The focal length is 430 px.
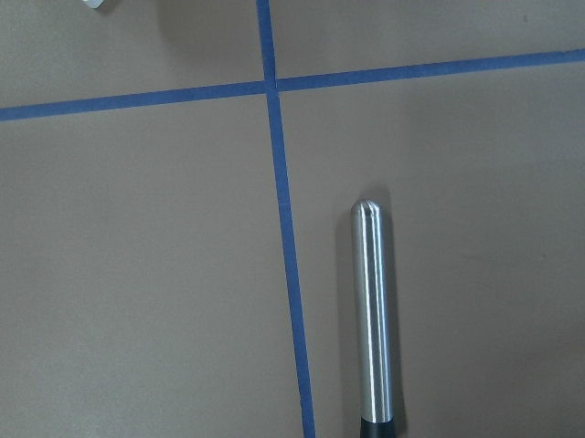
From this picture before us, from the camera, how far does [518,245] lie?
34.7 centimetres

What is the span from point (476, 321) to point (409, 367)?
6.7cm

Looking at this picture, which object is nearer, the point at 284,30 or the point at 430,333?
the point at 284,30

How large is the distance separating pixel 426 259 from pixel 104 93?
287 mm

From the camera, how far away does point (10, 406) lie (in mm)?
348

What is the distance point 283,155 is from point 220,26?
11.0cm

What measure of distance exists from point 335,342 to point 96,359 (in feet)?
0.643

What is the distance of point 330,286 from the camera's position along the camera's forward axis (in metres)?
0.346

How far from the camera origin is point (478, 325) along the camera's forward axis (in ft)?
1.154

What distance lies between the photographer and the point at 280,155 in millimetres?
337

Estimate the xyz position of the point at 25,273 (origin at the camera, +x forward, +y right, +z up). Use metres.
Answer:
(0.339, -0.214, -0.042)

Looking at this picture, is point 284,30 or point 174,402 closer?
point 284,30

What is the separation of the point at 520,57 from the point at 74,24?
349mm

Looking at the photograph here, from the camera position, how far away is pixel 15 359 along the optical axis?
345 mm

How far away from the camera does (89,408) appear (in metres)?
0.349

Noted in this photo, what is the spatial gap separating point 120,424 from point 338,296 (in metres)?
0.210

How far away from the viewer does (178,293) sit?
344mm

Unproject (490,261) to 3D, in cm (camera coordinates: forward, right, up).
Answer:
(34.8, 16.1, -3.3)

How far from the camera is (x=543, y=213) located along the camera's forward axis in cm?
34.6

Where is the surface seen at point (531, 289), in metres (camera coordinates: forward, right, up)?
(0.350, 0.197, -0.056)
